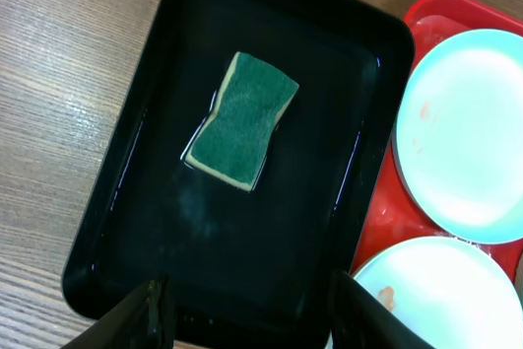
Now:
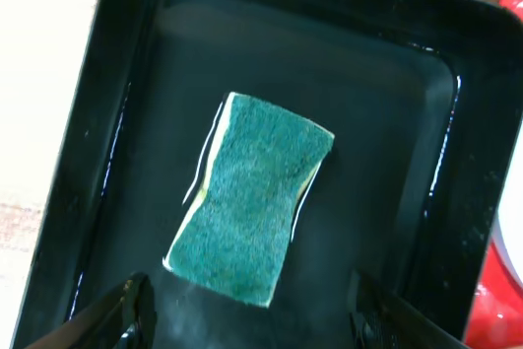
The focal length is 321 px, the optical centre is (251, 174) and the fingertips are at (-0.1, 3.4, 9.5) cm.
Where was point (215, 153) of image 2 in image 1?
[224, 88]
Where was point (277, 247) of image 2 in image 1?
[260, 150]
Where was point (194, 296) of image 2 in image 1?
[201, 187]
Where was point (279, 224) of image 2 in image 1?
[262, 135]
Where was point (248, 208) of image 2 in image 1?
[243, 122]
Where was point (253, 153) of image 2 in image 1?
[249, 88]
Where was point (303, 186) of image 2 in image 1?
[278, 114]
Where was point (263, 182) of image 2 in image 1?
[254, 106]
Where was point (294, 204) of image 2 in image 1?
[271, 126]
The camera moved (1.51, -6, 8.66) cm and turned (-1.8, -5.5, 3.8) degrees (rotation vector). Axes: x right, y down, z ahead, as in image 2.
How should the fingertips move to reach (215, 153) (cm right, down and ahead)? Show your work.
In image 1: (224, 88)
Lens distortion: small
Corrected for the turn = (224, 88) rotated by (1.8, 5.5, -3.8) degrees = (249, 78)
Disparity in y = 78 - 153 = -75 px
Pixels from centre = 78 - 174 = -96 px
Depth = (focal length * move down - pixels from centre * move ahead) / disparity = (321 * (-6) - (-96) * 8.66) / (-75) = (-1926 - (-831.36)) / (-75) = -1094.64 / (-75) = 14.6 cm
Right of the camera = (x - centre x) * depth / focal length = (215 - 251) * 14.6 / 321 = -1.6 cm
Down from the camera = (y - centre y) * depth / focal length = (153 - 174) * 14.6 / 321 = -1.0 cm
From the fingertips = (right, down, depth) - fingertips = (-1.6, -1.0, 14.6) - (-0.1, 3.4, 9.5) = (-1.5, -4.4, 5.1) cm
Would the fingertips close on that exact spot? no
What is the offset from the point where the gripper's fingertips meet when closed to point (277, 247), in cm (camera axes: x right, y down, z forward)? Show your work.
In image 1: (260, 150)
Lens distortion: small
Corrected for the turn = (260, 150) rotated by (1.8, 5.5, -3.8) degrees = (289, 138)
Disparity in y = 138 - 247 = -109 px
Pixels from centre = 138 - 174 = -36 px
Depth = (focal length * move down - pixels from centre * move ahead) / disparity = (321 * (-6) - (-36) * 8.66) / (-109) = (-1926 - (-311.76)) / (-109) = -1614.24 / (-109) = 14.8 cm
Right of the camera = (x - centre x) * depth / focal length = (277 - 251) * 14.8 / 321 = 1.2 cm
Down from the camera = (y - centre y) * depth / focal length = (247 - 174) * 14.8 / 321 = 3.4 cm
From the fingertips = (right, down, depth) - fingertips = (1.2, 3.4, 14.8) - (-0.1, 3.4, 9.5) = (1.3, 0.0, 5.3) cm
Would the fingertips close on that exact spot? no
